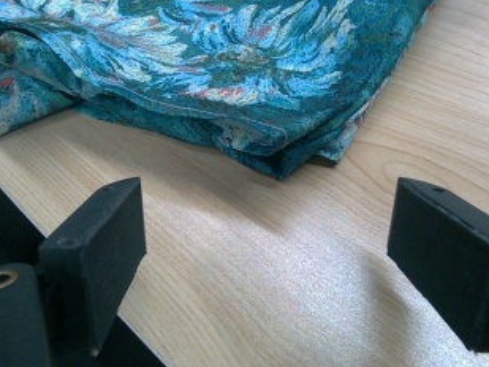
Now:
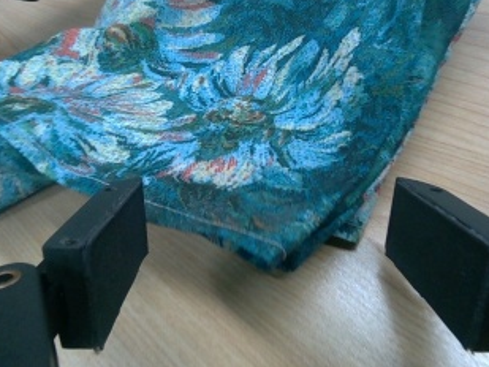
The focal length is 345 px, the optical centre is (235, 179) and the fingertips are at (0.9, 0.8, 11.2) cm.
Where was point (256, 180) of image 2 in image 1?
[261, 101]
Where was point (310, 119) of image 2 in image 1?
[308, 64]
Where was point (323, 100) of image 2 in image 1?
[320, 48]
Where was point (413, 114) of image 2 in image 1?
[391, 64]
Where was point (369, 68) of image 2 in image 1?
[360, 20]
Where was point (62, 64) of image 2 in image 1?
[86, 3]
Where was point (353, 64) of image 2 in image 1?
[347, 16]
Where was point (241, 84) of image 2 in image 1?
[248, 35]
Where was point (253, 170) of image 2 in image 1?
[258, 95]
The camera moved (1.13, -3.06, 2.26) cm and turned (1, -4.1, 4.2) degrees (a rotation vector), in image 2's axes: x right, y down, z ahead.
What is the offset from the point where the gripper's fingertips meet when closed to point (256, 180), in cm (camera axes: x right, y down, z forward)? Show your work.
In image 1: (261, 101)
Lens distortion: small
Corrected for the turn = (261, 101) rotated by (-1, 4.1, -4.2) degrees = (280, 104)
Parallax in y = 104 − 180 = -76 px
Pixels from centre = 104 − 179 = -75 px
Depth = (focal length × move down − pixels from centre × move ahead) / parallax = (345 × (-3.06) − (-75) × 2.26) / (-76) = (-1055.7 − (-169.5)) / (-76) = -886.2 / (-76) = 11.7 cm
Right of the camera = (x − centre x) × depth / focal length = (256 − 235) × 11.7 / 345 = 0.7 cm
Down from the camera = (y − centre y) × depth / focal length = (180 − 179) × 11.7 / 345 = 0.0 cm
From the fingertips = (right, down, depth) − fingertips = (0.7, 0.0, 11.7) − (0.9, 0.8, 11.2) = (-0.2, -0.8, 0.5) cm
Between the fingers? maybe
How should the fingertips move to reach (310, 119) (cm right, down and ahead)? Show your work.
In image 1: (308, 64)
Lens distortion: small
Corrected for the turn = (308, 64) rotated by (-1, 4.1, -4.2) degrees = (325, 63)
Parallax in y = 63 − 119 = -56 px
Pixels from centre = 63 − 179 = -116 px
Depth = (focal length × move down − pixels from centre × move ahead) / parallax = (345 × (-3.06) − (-116) × 2.26) / (-56) = (-1055.7 − (-262.16)) / (-56) = -793.54 / (-56) = 14.2 cm
Right of the camera = (x − centre x) × depth / focal length = (310 − 235) × 14.2 / 345 = 3.1 cm
Down from the camera = (y − centre y) × depth / focal length = (119 − 179) × 14.2 / 345 = -2.5 cm
From the fingertips = (right, down, depth) − fingertips = (3.1, -2.5, 14.2) − (0.9, 0.8, 11.2) = (2.2, -3.3, 3.0) cm
Between the fingers? no
